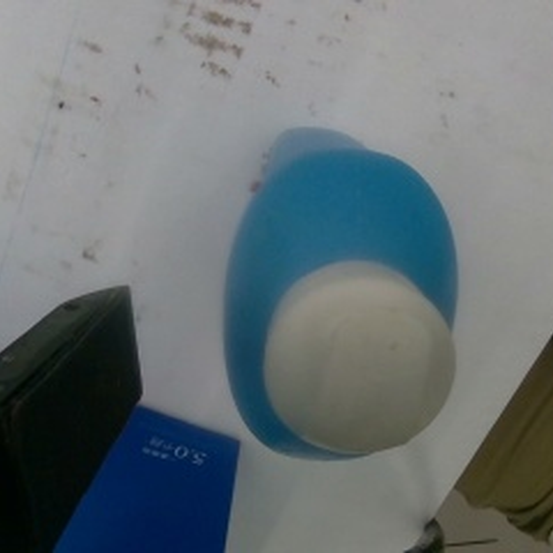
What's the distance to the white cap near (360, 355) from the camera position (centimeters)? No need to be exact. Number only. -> 8
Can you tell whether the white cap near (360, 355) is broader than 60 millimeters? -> Nope.
